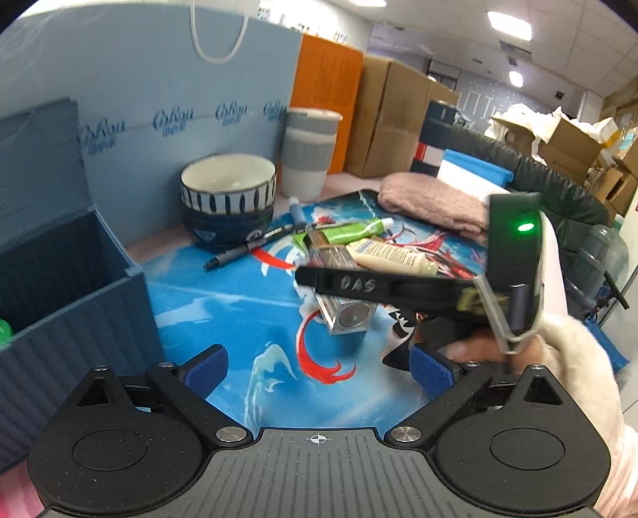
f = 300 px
### closer one? the pink knitted cloth near 435,207 / the light blue bag near 160,80
light blue bag

### 10 cm — is the striped ceramic bowl near 229,199 closer than that to the camera? Reply YES or NO.
NO

### what depth is the blue printed mat near 223,303 at
Answer in cm. Just the number.
25.8

### the grey-banded white cup near 309,154 further from lens than the black pen near 247,245
Reply YES or NO.
YES

### Estimate depth: point 166,157. Answer in cm. Just the number.
28.0

